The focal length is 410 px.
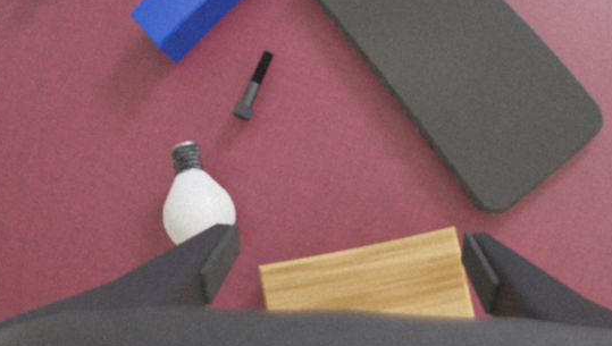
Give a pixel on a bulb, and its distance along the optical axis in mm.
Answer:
(193, 196), 163 mm

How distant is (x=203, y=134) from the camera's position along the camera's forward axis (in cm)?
20.1

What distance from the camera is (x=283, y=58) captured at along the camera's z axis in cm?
19.8

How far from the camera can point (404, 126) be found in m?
0.18

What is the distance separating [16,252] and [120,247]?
9.7 cm

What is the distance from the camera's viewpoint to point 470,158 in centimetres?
15.9

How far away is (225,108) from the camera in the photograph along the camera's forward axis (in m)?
0.20

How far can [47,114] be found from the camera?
236mm

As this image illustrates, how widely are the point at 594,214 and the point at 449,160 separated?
72 mm

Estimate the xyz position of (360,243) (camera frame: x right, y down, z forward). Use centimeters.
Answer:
(2.3, 3.0, 17.2)

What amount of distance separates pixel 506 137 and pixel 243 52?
135 millimetres

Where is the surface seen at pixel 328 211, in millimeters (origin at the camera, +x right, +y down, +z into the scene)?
(10, 17, 178)

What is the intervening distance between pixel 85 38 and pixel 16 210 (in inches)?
4.86

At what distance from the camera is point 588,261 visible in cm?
14.4

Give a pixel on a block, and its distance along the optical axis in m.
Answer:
(376, 279), 0.145 m

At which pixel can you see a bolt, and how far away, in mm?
(253, 87), 191 mm

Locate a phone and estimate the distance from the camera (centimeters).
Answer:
(457, 61), 16.8 centimeters

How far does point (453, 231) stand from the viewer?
5.56 inches
